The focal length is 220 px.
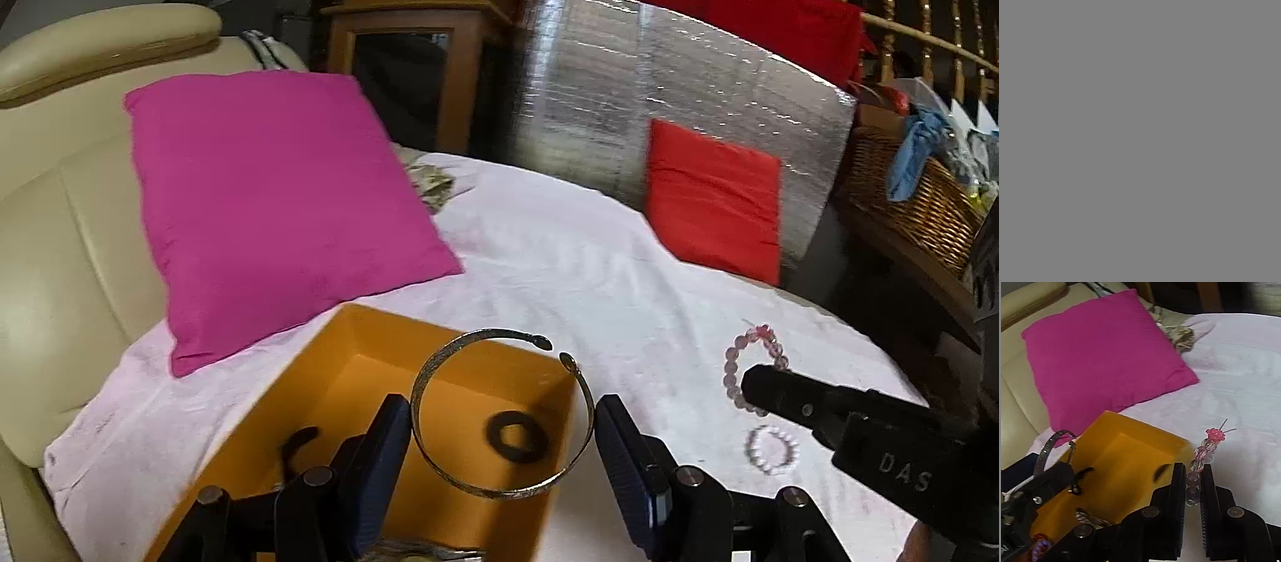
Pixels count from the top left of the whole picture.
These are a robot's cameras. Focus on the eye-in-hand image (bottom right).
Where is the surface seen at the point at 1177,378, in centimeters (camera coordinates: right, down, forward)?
(8.5, -10.4, 51.8)

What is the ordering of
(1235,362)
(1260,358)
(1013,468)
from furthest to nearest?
(1235,362) → (1260,358) → (1013,468)

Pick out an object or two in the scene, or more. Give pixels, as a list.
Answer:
- pink bead bracelet (1204, 457)

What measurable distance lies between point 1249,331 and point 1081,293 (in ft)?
2.264

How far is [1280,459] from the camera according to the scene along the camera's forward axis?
0.857 ft

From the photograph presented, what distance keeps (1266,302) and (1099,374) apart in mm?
835

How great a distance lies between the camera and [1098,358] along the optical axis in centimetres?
50.3

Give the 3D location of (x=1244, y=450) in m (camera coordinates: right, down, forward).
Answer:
(0.154, 0.044, 0.301)

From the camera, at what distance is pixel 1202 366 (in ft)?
1.923

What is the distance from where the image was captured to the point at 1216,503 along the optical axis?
8.1 cm

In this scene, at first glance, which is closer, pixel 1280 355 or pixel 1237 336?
pixel 1280 355

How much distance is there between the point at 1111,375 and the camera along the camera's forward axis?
19.58 inches

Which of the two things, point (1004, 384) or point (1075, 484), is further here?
point (1004, 384)

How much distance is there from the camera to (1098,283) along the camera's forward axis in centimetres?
83.6

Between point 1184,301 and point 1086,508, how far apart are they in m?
0.910

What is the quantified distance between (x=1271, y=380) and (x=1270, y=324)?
22.4 centimetres

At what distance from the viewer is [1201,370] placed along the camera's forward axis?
0.581 meters

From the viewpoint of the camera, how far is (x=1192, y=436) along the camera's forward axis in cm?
37.1
